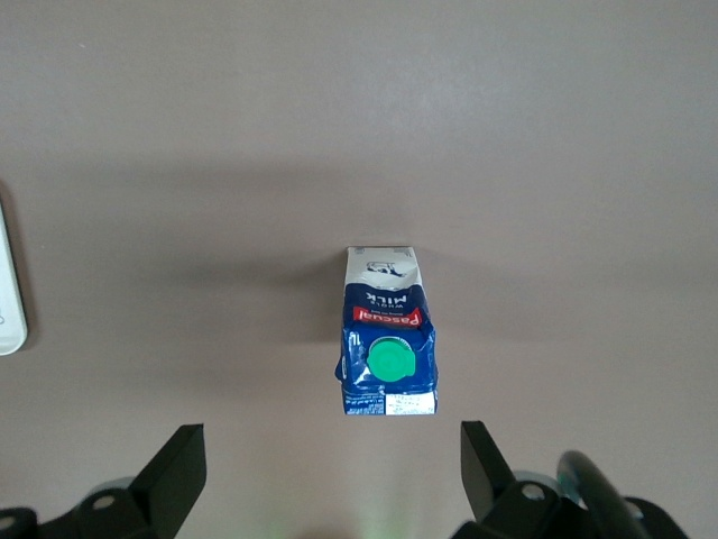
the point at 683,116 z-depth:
46.2 cm
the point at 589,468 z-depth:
11.7 cm
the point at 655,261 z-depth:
51.3 cm
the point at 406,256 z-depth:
46.5 cm
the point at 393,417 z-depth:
57.4 cm
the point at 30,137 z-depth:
45.3 cm
